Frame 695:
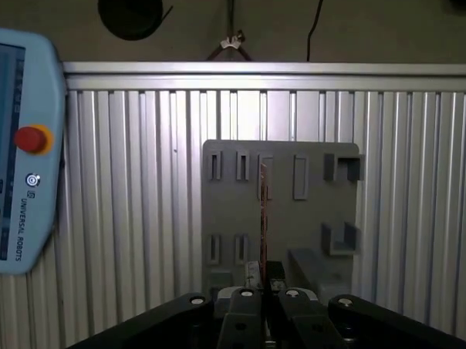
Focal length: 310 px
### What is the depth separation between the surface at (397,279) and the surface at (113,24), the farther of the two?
75.5 centimetres

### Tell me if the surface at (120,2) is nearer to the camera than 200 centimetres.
yes

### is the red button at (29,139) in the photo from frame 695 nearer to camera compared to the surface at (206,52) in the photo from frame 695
yes

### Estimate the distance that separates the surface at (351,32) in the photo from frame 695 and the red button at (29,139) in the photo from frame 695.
127.2 centimetres

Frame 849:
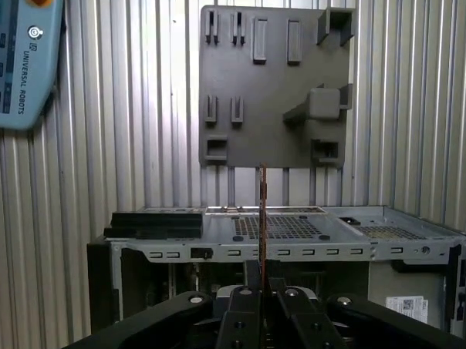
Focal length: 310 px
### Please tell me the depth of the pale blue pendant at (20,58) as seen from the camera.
38.2 centimetres

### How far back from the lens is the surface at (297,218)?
36.4 centimetres

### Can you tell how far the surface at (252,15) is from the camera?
40.9 centimetres

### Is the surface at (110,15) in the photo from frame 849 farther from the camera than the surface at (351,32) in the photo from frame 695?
no

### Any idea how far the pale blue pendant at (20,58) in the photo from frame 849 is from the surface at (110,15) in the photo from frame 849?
12.7 centimetres

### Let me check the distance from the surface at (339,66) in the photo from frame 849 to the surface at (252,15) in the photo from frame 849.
13.6 centimetres

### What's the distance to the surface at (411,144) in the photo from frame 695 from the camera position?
41.0 centimetres

